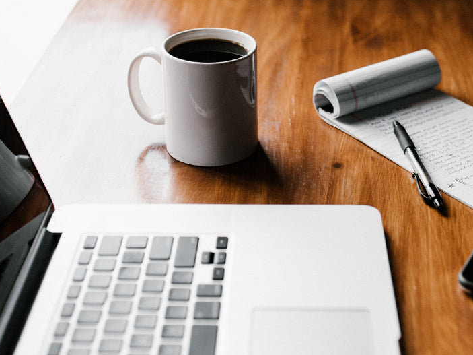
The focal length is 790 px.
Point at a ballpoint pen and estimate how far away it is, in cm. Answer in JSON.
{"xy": [418, 168], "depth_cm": 59.8}
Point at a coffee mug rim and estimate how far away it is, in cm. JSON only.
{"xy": [204, 34], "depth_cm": 59.8}
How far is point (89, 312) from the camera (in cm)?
45.5
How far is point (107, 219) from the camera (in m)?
0.531
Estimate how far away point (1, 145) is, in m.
0.494
